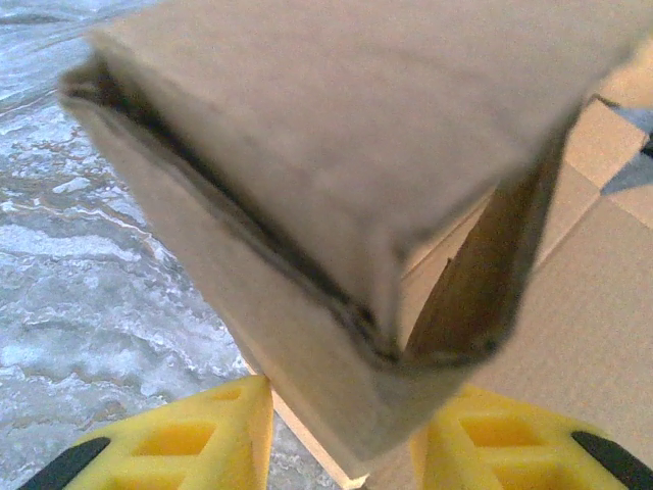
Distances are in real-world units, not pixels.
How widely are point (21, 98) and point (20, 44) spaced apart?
0.054 meters

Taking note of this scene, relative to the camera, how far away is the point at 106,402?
14.7 centimetres

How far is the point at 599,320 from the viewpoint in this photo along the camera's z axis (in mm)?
182

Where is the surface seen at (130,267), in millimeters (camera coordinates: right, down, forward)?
(-89, 10, 176)

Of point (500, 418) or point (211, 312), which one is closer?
point (500, 418)

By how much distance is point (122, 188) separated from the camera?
0.652 feet

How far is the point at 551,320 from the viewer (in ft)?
0.598

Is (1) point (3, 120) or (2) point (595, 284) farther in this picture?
(1) point (3, 120)

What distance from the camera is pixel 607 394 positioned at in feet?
0.543

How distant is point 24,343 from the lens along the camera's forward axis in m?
0.156

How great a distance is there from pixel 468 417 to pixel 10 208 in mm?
217

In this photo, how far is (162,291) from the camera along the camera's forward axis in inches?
6.75

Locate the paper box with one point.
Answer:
(337, 184)

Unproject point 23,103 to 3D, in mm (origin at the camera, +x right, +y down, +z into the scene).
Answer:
(-174, -80, 224)

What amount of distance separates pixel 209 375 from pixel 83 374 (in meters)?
0.048

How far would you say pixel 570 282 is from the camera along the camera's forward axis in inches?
7.55

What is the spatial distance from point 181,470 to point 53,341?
0.440ft

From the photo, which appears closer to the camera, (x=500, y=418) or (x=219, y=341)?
(x=500, y=418)
